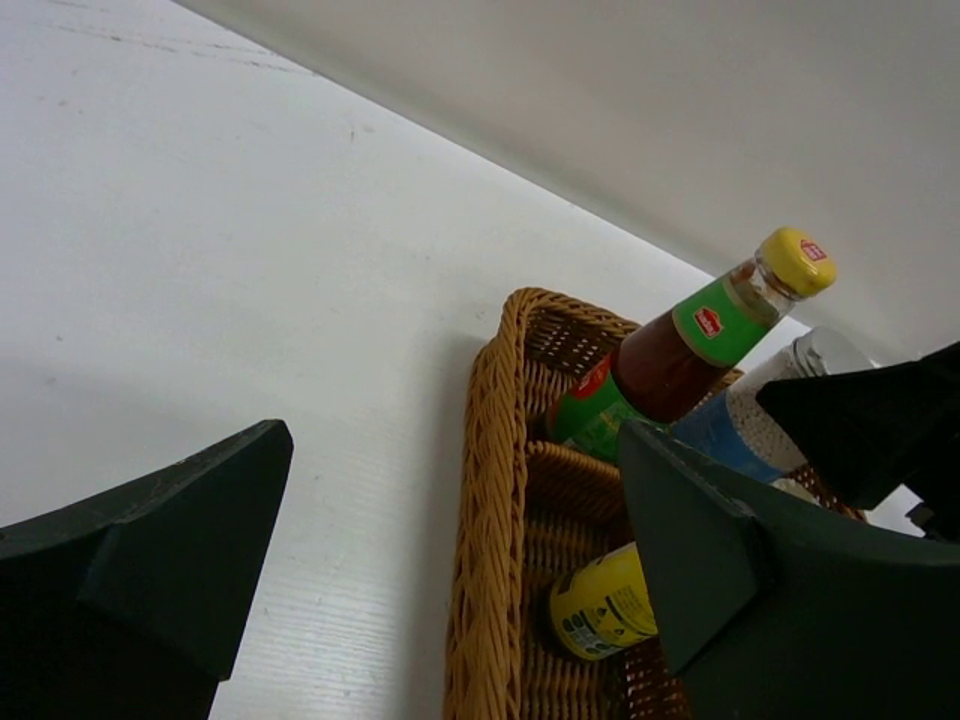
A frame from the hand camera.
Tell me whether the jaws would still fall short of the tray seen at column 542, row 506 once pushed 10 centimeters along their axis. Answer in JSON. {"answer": false}
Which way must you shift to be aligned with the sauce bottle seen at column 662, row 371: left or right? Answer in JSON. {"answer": "right"}
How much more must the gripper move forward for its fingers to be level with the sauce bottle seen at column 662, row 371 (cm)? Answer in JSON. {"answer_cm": 10}
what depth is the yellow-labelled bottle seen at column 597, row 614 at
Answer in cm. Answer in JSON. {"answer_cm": 27}
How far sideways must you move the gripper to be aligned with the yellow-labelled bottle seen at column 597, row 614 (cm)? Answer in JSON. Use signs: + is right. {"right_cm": 6}
